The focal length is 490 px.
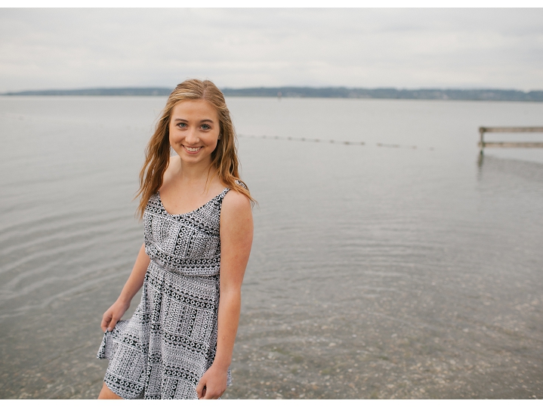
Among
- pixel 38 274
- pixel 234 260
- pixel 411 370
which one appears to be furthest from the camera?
pixel 38 274

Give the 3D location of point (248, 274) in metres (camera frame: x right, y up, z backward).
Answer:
(-0.33, -1.01, -6.99)

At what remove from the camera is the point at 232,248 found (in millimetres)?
2130

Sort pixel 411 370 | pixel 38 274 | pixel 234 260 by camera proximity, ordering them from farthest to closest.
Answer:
1. pixel 38 274
2. pixel 411 370
3. pixel 234 260

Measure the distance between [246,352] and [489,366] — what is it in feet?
7.56

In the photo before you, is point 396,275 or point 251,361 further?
point 396,275

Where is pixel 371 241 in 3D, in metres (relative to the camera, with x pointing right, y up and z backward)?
(1.73, -0.66, -8.53)

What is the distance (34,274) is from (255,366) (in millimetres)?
3788

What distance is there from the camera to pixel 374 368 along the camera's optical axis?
457 centimetres

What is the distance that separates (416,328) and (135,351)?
3.69m

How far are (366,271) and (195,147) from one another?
529 centimetres

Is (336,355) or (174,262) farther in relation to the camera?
(336,355)

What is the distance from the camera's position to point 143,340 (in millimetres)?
2460

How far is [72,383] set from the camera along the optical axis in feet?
14.3

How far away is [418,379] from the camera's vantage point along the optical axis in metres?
4.37

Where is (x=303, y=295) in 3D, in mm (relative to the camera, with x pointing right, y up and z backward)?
(411, -1166, -6221)

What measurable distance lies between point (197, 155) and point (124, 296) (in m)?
0.93

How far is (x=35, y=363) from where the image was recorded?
4642mm

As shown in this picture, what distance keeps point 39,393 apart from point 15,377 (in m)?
0.38

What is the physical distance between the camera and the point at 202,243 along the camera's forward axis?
7.16 feet

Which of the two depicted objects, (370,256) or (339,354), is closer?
(339,354)

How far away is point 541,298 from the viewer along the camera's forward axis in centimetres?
603

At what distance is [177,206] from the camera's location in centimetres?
229
